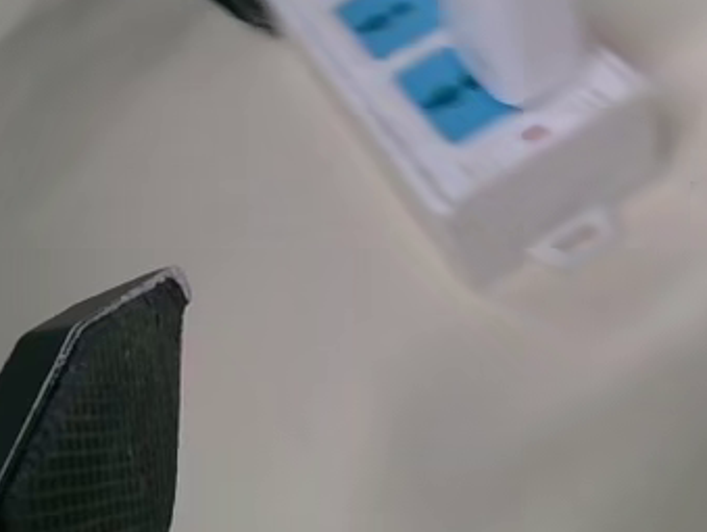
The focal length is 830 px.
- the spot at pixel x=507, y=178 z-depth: 18 cm
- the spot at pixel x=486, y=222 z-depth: 19 cm
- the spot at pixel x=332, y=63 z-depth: 22 cm
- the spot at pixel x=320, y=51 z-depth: 22 cm
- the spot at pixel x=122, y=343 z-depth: 8 cm
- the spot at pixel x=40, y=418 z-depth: 7 cm
